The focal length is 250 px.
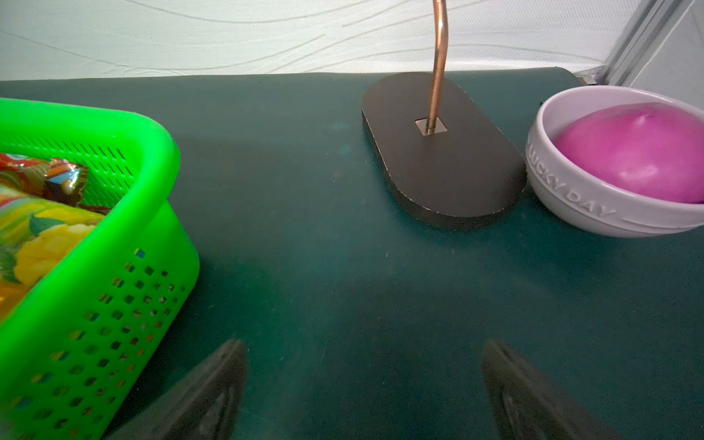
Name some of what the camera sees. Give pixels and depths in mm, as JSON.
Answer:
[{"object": "basket", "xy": [114, 304], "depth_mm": 122}, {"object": "lilac bowl", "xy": [572, 198], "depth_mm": 163}]

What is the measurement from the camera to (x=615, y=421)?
5.31 inches

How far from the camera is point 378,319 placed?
172 mm

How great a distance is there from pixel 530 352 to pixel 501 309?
0.089 feet

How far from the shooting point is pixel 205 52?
0.404 meters

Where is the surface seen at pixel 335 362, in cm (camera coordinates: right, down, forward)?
(-1.1, 8.7, 15.7)

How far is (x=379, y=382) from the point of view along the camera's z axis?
150mm

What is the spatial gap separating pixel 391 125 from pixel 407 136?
26 millimetres

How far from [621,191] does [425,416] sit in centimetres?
16.6

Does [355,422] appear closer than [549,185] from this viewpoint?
Yes

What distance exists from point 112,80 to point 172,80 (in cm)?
11.4

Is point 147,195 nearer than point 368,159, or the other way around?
point 147,195

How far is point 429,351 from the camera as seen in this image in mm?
159

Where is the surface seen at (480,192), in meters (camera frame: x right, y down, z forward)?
(0.109, -0.020, 0.212)

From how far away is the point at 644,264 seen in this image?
18.8cm

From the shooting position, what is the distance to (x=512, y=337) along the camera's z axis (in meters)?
0.162

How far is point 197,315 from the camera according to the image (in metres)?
0.179

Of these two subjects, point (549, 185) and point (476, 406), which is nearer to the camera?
point (476, 406)
